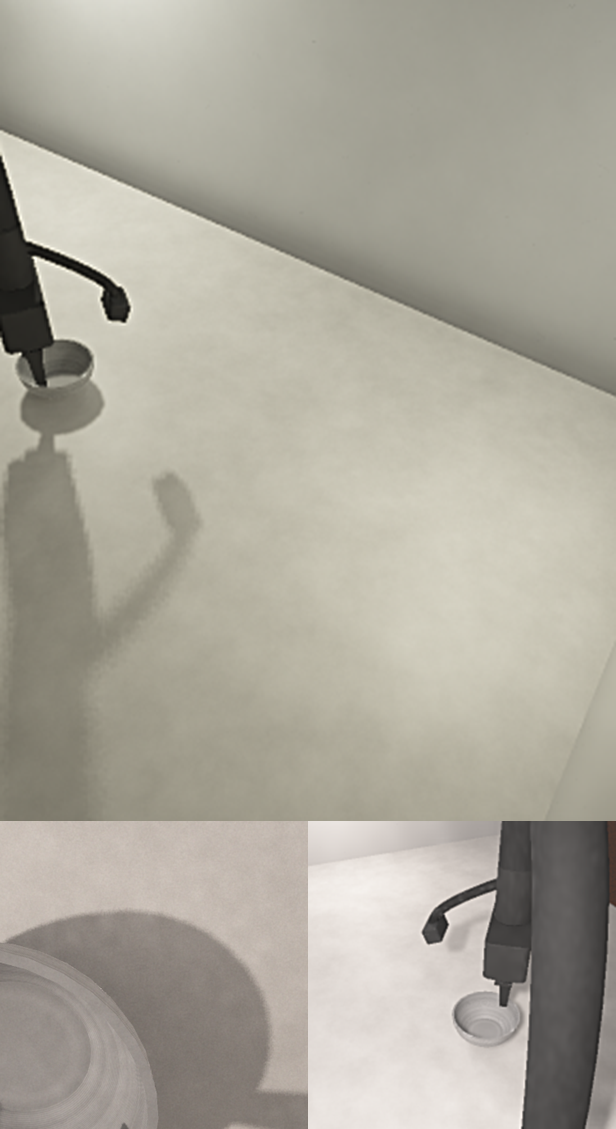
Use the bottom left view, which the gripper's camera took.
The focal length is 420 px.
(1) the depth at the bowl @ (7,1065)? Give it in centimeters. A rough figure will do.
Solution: I'd say 15 cm.
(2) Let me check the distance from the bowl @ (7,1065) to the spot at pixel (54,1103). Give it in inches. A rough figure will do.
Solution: I'd say 1 in.
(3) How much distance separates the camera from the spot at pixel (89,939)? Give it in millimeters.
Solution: Looks like 143 mm.
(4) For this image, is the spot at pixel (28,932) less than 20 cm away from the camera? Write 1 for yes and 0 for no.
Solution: 1
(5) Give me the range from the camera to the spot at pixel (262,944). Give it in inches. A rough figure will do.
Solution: It's roughly 6 in from the lens.
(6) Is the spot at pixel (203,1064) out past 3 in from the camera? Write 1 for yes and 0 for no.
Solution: 1
